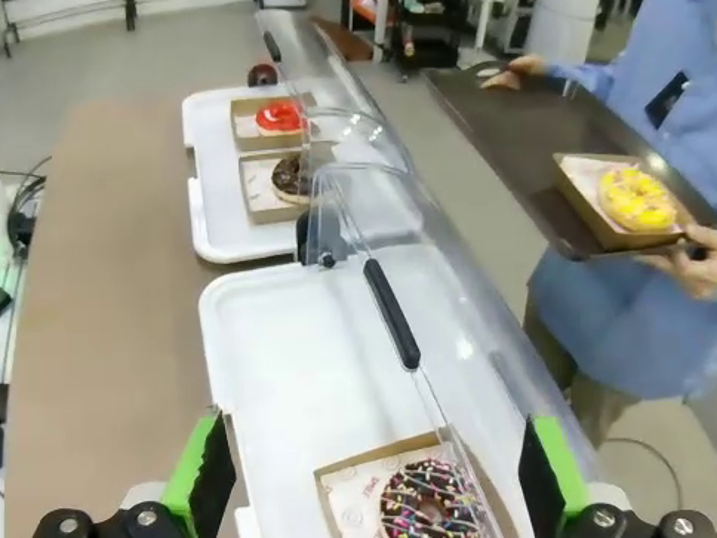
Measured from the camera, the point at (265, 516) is 441 mm away.
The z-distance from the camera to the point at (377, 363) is 569 mm.
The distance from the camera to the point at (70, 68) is 2977 mm.
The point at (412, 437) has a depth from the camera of 477 mm.
